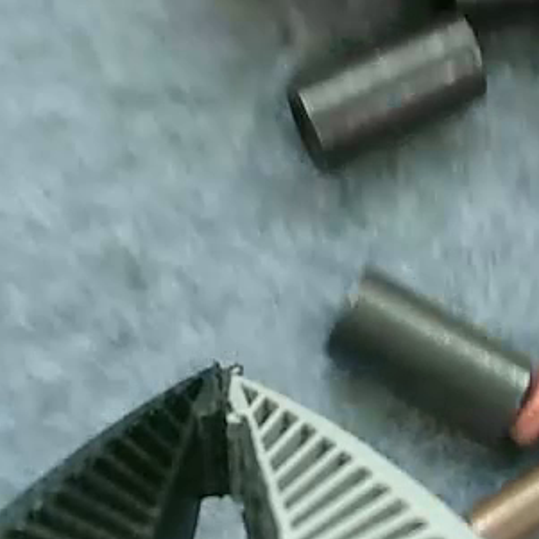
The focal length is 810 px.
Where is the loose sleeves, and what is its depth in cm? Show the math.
Position in the image: (432, 359)
Endpoints: (342, 306), (518, 408)
Size in the image = sqrt((518 - 342)**2 + (408 - 306)**2) = 203 px
Real size ~ 3.4 cm
Depth = focal length * real size / size in the image = 810 * 3.4 / 203 = 13.6 cm
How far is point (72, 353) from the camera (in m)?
0.157
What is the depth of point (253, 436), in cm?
11.0
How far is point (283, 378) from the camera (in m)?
0.155
